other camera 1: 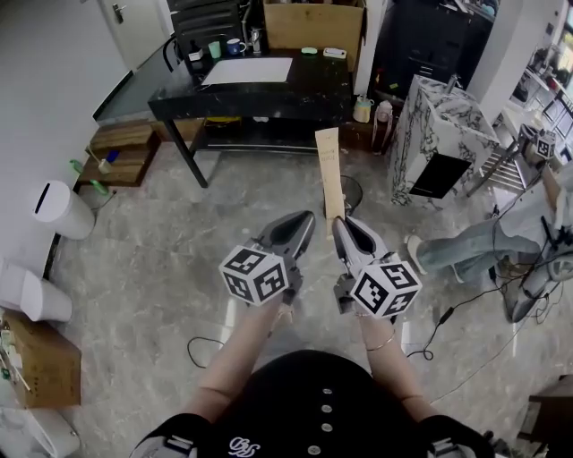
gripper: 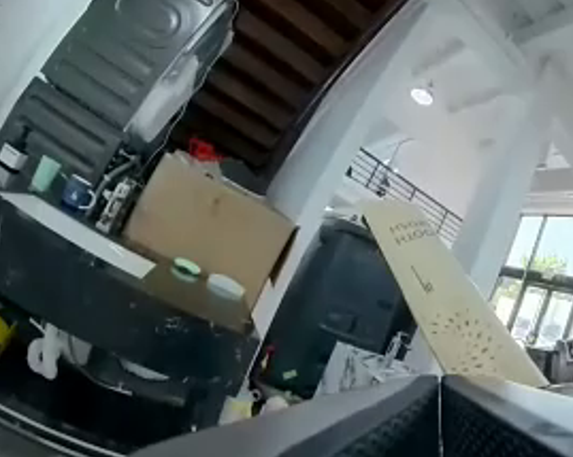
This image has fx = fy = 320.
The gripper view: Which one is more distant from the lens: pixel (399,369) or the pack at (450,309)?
pixel (399,369)
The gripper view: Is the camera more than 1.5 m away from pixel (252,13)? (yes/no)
yes
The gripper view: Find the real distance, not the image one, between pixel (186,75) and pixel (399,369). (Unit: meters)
1.62 m
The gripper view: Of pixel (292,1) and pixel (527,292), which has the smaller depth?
pixel (292,1)
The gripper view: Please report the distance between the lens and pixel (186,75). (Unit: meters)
1.52 m
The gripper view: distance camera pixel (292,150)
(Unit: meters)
3.08 m
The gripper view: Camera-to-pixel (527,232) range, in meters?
3.47 m
